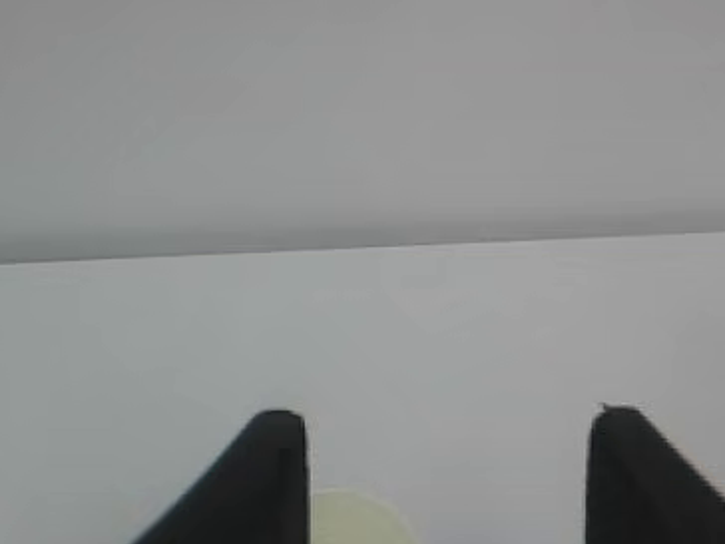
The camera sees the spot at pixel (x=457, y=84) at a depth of 52.7 centimetres.
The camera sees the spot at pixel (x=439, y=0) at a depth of 48.5 centimetres.
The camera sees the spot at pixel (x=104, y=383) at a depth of 52.3 centimetres.
